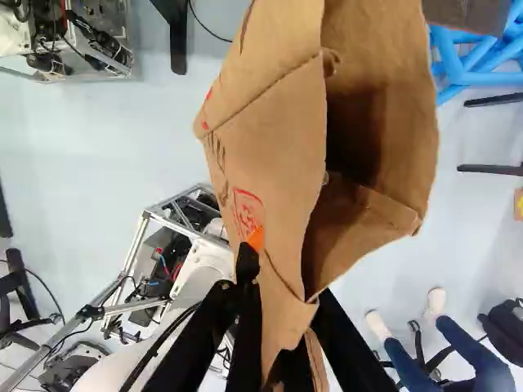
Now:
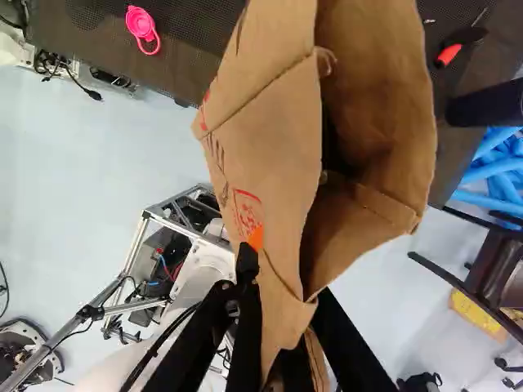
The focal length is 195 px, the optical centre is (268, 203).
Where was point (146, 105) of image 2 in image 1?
[145, 85]
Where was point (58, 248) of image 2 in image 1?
[100, 259]
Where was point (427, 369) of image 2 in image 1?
[508, 296]
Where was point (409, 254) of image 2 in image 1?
[459, 168]
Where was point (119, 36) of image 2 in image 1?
out of view
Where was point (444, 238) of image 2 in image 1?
[492, 141]
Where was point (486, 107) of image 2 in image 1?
out of view
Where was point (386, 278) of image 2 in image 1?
[440, 202]
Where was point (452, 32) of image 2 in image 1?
out of view
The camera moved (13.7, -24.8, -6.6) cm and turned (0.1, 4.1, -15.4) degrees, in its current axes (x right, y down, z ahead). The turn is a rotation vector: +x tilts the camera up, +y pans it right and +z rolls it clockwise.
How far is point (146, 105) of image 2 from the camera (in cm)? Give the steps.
Match in image 1: (145, 85)
Lens distortion: small
Corrected for the turn = (145, 85) rotated by (-0.1, -4.1, 15.4) degrees = (163, 49)
Shift in y = 49 - 105 = -56 px
Pixels from centre = 49 - 203 = -154 px
Depth = (focal length * move down - pixels from centre * move ahead) / shift = (195 * (-24.8) - (-154) * (-6.6)) / (-56) = (-4836 - 1016.4) / (-56) = -5852.4 / (-56) = 104.5 cm
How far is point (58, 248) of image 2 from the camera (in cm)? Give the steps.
Match in image 1: (100, 259)
Lens distortion: too large to triangulate
Estimated depth ≈ 124.4 cm
